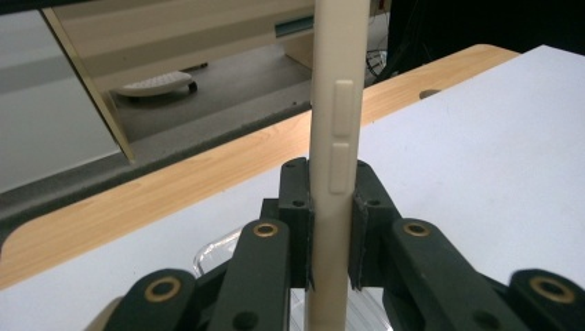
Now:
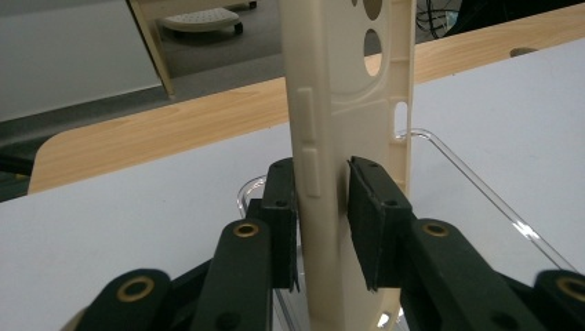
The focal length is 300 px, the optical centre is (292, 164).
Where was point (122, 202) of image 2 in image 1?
[94, 281]
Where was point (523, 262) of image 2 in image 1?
hidden
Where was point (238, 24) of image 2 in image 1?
[191, 83]
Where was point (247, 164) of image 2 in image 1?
[207, 227]
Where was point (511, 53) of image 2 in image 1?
[420, 95]
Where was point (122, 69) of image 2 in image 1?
[78, 141]
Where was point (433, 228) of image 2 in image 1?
on the gripper
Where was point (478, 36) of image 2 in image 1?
[393, 84]
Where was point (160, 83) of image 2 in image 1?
[119, 149]
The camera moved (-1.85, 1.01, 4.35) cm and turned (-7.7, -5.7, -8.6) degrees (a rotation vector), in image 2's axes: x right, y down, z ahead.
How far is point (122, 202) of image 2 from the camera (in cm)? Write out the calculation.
Same point in image 1: (94, 281)
Lens distortion: small
With the camera's turn undone = (94, 281) rotated by (7.7, 5.7, 8.6) degrees = (129, 206)
Disparity in x = 129 - 122 = 7 px, too small to triangulate
Depth by eye ≈ 21.2 cm
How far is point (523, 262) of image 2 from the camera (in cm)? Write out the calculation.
Same point in image 1: hidden, so can't triangulate
Depth by eye ≈ 17.9 cm
